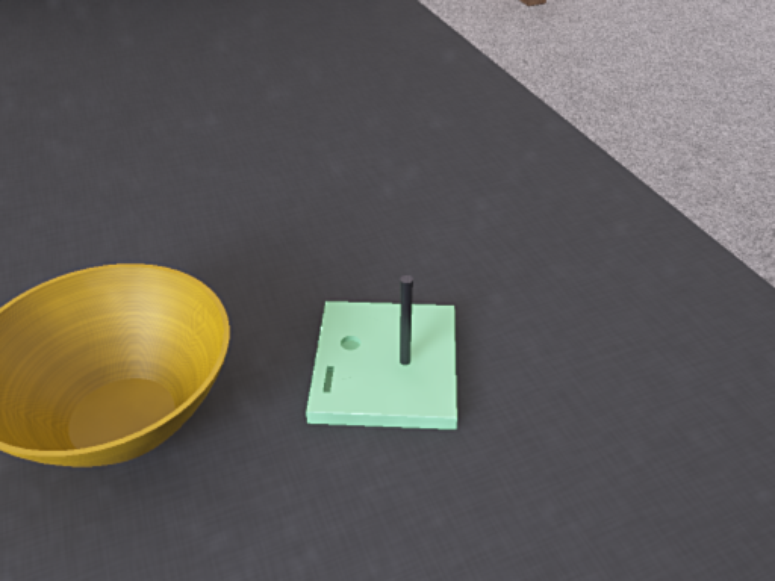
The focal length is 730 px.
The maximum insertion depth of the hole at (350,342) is 0.4 centimeters.
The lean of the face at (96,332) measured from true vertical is 35 deg.
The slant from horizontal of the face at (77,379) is 51 deg.
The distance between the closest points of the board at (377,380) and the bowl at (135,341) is 5.7 centimeters.
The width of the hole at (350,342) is 1.3 centimeters.
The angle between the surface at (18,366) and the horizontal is 57 deg.
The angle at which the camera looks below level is 41 deg.
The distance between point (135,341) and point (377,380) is 15.3 centimeters.
